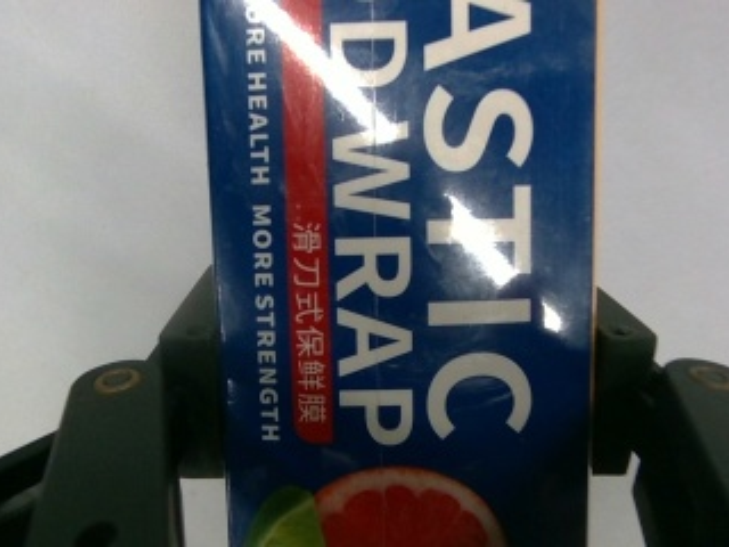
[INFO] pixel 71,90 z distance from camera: 4.8 inches
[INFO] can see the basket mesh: NO
